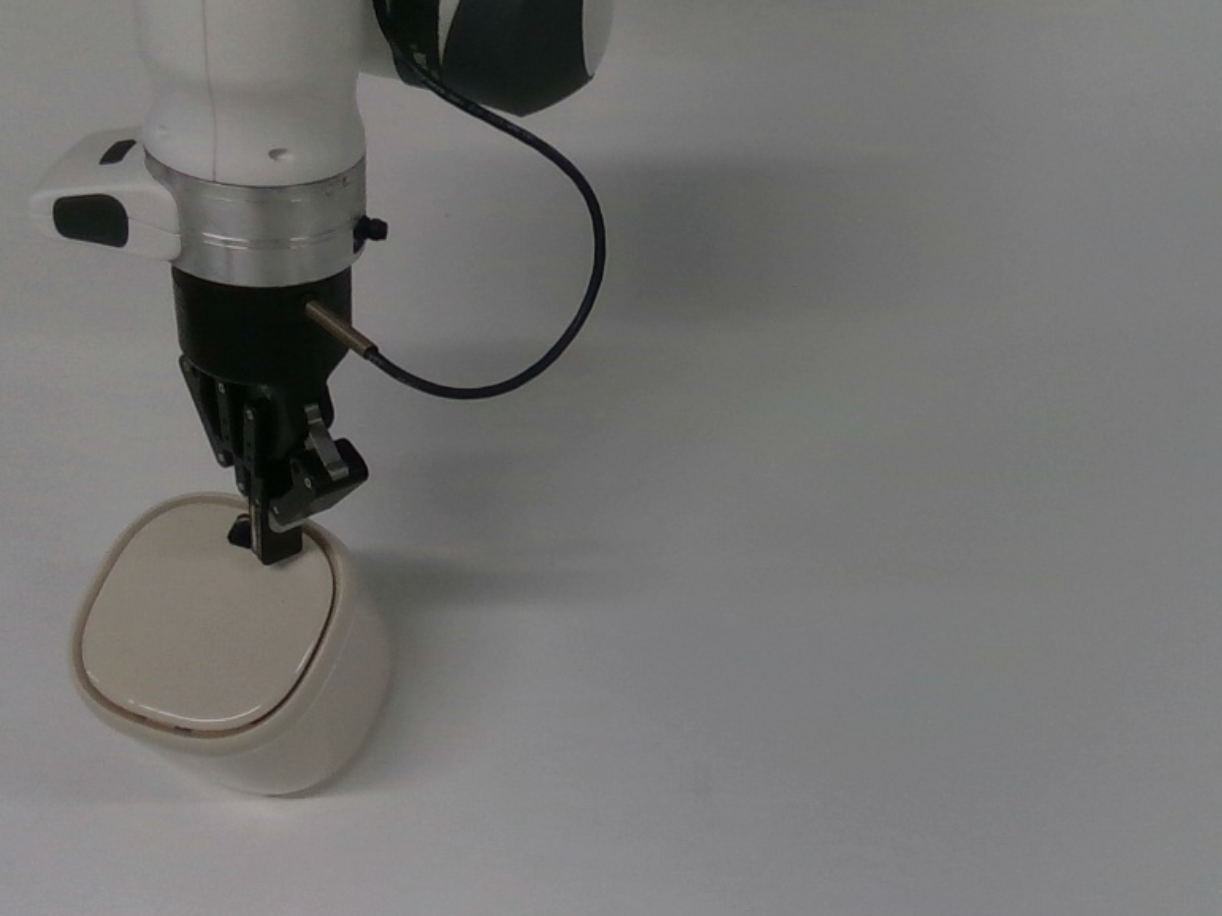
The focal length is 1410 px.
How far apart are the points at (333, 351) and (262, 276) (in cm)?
6.1
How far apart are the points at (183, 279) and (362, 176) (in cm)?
8.9
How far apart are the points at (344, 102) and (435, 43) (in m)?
0.06
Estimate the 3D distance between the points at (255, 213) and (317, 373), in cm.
9.1
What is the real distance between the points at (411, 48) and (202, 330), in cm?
15.1
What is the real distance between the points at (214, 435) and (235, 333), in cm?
11.4
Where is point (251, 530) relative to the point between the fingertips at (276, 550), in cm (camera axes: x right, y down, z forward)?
-0.8, -1.1, -1.5
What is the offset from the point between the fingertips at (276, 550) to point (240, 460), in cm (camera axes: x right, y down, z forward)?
-0.3, -4.7, -4.3
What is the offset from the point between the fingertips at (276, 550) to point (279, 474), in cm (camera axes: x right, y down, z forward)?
1.9, -4.0, -5.0
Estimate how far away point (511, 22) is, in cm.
59.4
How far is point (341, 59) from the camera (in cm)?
55.1
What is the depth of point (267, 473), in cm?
67.2
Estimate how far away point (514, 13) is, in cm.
59.0
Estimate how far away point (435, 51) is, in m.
0.61
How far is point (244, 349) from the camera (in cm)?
61.1
